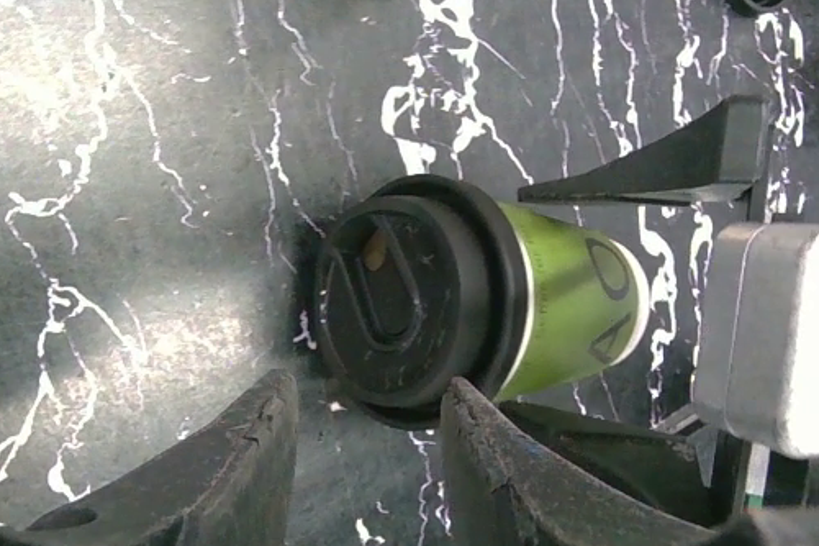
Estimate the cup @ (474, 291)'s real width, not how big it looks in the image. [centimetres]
Approximately 8 centimetres.
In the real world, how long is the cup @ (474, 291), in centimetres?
Approximately 12 centimetres.
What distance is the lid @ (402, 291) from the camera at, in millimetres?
Approximately 231 millimetres.
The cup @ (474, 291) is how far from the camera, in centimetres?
Approximately 22 centimetres.
